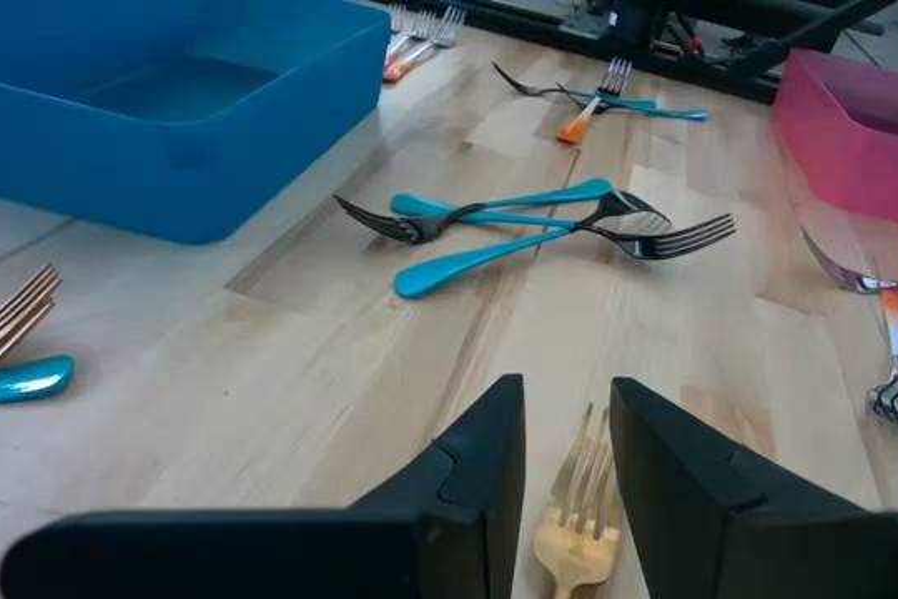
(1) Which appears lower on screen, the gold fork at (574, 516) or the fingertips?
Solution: In the picture, the gold fork at (574, 516) appears lower than the fingertips.
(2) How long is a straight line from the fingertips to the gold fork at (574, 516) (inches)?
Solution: From the end effector fingertips to the gold fork at (574, 516) it is 4.1 in.
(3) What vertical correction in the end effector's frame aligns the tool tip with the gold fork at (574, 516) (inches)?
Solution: In gripper coordinates, the vertical correction needed to align with the gold fork at (574, 516) is 3.3 in down.
